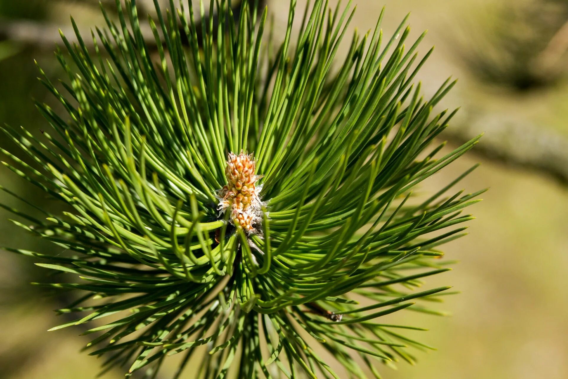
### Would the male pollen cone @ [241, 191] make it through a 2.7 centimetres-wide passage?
Yes

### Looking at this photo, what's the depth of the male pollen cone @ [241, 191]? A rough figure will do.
18 centimetres

